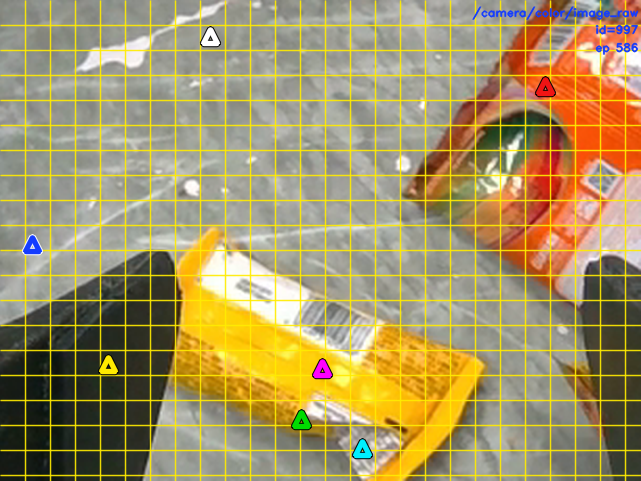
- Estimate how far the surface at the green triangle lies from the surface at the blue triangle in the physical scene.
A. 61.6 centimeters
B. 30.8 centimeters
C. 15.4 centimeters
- C
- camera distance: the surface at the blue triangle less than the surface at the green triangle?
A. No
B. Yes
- A
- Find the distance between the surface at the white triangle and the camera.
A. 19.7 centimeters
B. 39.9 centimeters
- B
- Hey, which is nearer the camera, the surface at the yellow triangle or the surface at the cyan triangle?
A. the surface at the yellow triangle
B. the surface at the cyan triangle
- A
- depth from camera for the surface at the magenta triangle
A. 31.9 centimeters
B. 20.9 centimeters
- A
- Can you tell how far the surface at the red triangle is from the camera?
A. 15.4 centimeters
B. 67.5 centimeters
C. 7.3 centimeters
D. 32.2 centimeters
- D
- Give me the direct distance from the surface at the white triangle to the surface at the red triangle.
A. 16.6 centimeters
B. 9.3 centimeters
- A
